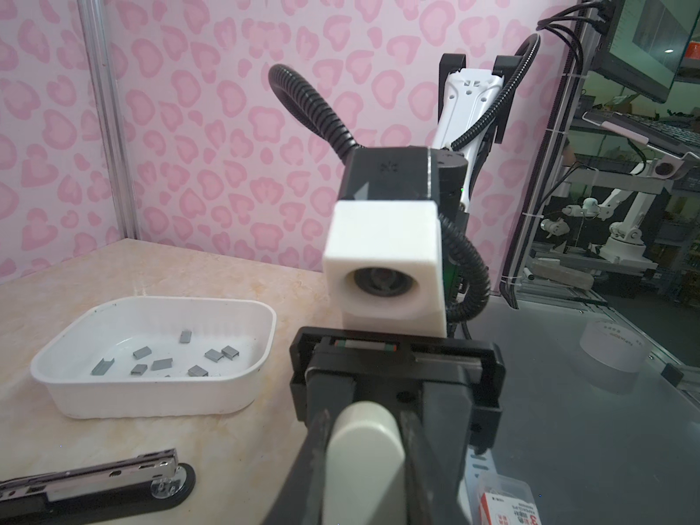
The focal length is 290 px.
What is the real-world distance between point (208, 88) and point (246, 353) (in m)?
0.587

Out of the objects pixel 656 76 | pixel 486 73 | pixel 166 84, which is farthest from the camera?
pixel 166 84

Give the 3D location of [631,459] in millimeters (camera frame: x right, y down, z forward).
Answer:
(362, 236, 359)

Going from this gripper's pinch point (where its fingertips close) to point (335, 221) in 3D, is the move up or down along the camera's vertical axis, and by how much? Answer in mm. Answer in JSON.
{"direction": "up", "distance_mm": 61}

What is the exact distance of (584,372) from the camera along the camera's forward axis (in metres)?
0.500

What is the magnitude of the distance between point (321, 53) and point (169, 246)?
0.580 meters

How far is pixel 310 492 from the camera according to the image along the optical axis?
0.212 ft

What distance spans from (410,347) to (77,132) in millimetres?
892

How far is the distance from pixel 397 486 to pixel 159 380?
33.0cm

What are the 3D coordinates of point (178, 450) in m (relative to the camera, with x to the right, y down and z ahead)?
(-0.183, 0.189, 0.325)

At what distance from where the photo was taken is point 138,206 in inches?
32.60

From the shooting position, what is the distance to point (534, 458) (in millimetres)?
349

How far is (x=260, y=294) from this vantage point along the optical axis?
0.623 metres

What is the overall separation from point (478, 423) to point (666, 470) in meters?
0.426

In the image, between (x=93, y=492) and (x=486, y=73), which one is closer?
(x=93, y=492)

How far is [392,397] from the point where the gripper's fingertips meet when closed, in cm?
3.7

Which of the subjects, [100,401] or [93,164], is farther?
[93,164]

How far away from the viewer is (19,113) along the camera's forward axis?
58.1 centimetres

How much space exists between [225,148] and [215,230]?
8.19 inches

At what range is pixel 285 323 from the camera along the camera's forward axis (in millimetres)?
542

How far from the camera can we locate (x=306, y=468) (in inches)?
2.78

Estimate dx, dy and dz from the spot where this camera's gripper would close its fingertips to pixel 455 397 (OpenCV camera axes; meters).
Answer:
(0.038, -0.001, 0.019)

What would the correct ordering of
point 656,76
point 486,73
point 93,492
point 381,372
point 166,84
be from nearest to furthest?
point 381,372 < point 93,492 < point 486,73 < point 656,76 < point 166,84

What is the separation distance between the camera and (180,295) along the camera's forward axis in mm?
592

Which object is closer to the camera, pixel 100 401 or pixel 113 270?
pixel 100 401

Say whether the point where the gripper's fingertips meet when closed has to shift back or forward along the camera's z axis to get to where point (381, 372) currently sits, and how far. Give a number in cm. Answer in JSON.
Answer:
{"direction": "forward", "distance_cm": 3.2}

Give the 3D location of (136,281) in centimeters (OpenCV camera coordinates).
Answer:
(-43.3, 3.6, 62.0)
